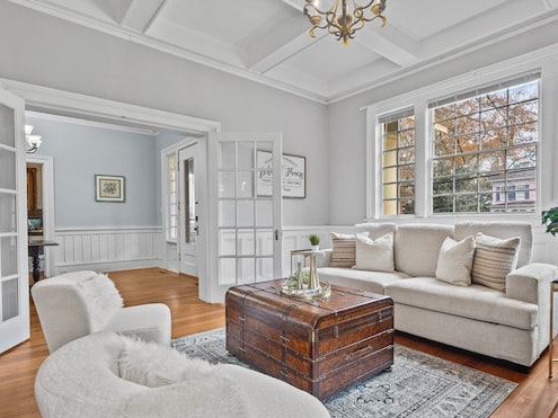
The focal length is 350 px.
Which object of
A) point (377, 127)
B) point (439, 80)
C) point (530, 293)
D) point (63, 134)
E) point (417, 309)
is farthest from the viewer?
point (63, 134)

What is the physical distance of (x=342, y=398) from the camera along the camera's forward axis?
1.90 meters

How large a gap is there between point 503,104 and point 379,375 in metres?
3.01

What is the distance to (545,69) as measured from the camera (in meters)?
3.07

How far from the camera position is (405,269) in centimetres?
344

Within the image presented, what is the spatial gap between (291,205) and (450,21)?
284 cm

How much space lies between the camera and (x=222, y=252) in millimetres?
4172

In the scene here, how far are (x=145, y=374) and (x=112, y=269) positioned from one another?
6.43 meters

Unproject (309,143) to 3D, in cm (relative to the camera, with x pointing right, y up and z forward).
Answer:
(47, 97, 515)

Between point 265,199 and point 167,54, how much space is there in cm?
191

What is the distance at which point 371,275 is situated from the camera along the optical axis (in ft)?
10.6

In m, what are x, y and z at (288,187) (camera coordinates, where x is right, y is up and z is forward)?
(0.14, 0.30, 4.90)

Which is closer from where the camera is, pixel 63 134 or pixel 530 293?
pixel 530 293

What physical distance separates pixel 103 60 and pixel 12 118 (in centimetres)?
98

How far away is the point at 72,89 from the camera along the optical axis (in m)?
3.33

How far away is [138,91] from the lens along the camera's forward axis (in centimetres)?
369

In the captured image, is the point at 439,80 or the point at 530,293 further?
the point at 439,80

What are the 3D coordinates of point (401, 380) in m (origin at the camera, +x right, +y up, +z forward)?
(0.77, -1.07, 2.07)

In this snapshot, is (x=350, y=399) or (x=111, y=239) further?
(x=111, y=239)

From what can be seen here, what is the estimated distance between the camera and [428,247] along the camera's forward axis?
3.29 metres

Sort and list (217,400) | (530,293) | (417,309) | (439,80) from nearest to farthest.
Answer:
(217,400) < (530,293) < (417,309) < (439,80)

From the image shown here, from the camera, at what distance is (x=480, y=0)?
3.15 m

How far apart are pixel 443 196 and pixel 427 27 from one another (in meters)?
1.83
